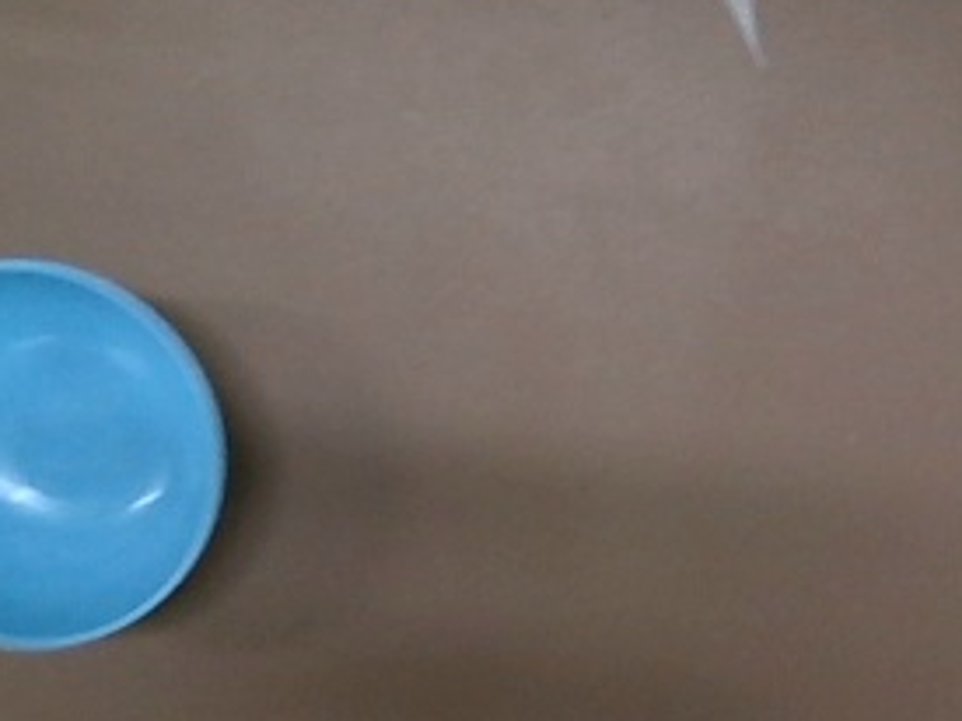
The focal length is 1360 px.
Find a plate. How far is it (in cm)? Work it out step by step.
Position in the image: (22, 439)
Opposite edges: (22, 260), (22, 649)
Size in the image = 649 - 260 = 389 px
Actual size: about 13.8 cm
Depth = focal length * actual size / size in the image = 1360 * 13.8 / 389 = 48.2 cm
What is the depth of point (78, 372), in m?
0.50
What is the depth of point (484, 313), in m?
0.52
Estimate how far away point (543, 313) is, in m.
0.52
